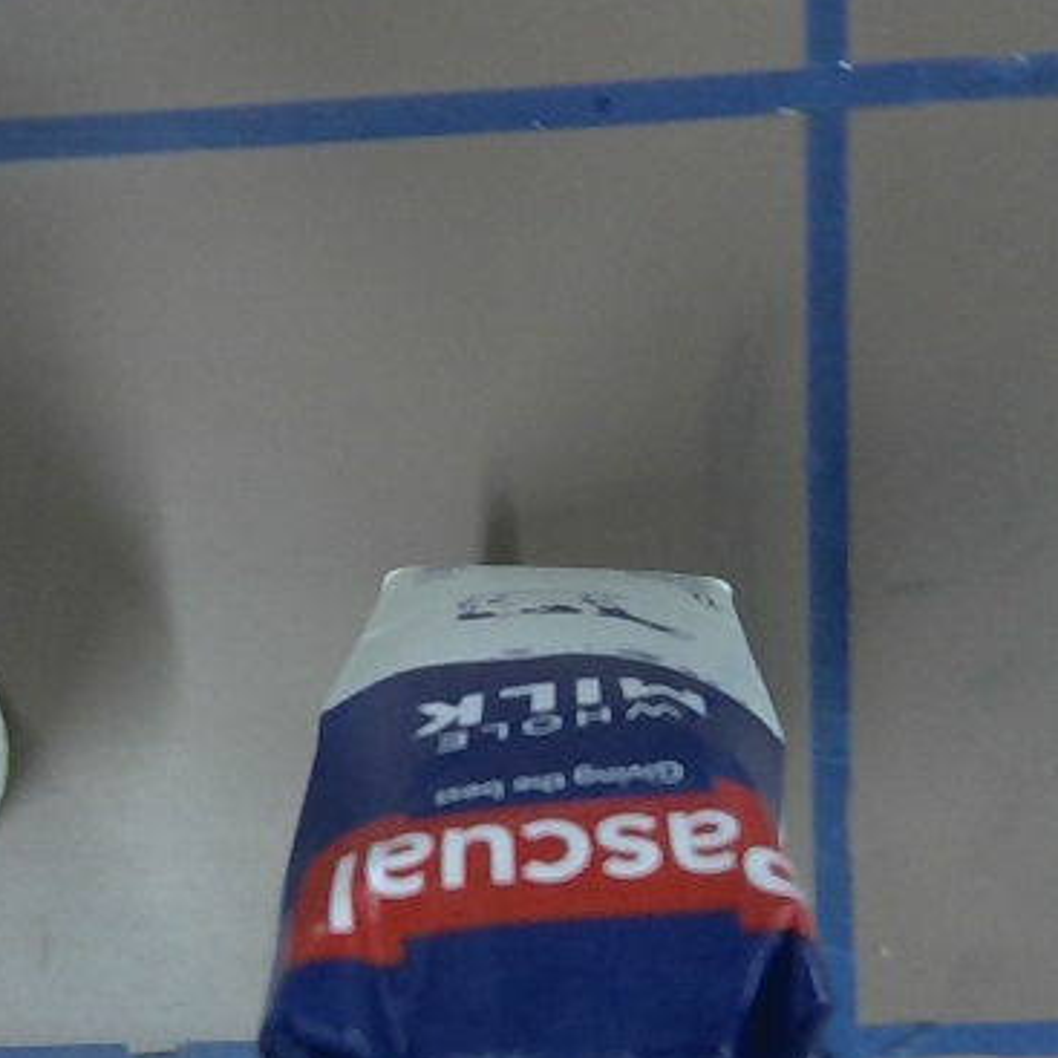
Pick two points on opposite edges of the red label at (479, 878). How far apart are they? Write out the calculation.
Actual span ≈ 5.6 cm
Edges: (302, 891), (785, 857)
Span in the image = √((785 − 302)² + (891 − 857)²) = 484 px
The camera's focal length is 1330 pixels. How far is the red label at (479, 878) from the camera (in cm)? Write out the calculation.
Distance = focal length × actual span / span in the image = 1330 × 5.6 / 484 = 15.4 cm
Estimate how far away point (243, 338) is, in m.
0.330
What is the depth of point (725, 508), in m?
0.331
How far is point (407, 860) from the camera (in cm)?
15.3
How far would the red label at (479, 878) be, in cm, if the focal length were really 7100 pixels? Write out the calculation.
Distance = focal length × actual span / span in the image = 7100 × 5.6 / 484 = 82.1 cm
